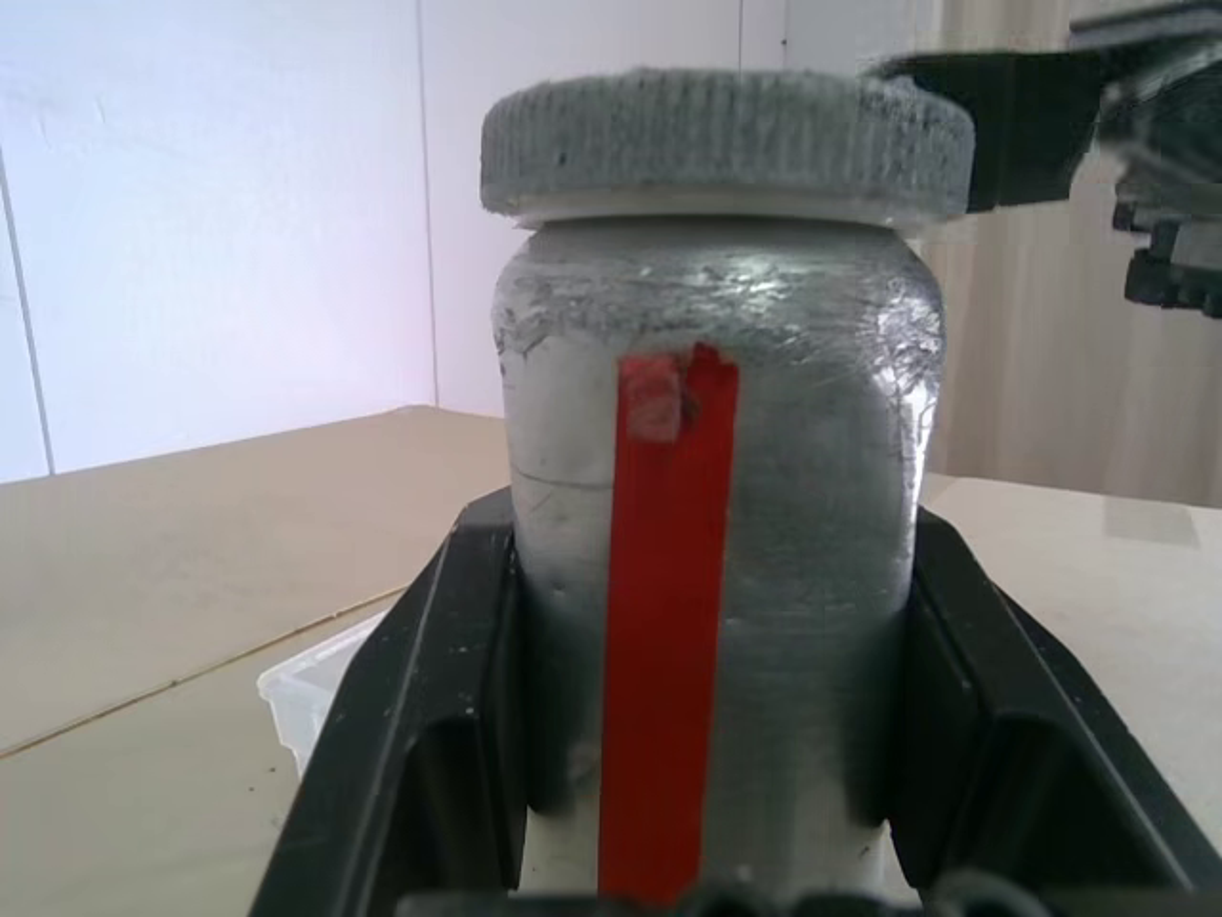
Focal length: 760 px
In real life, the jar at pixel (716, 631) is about 3 inches long.
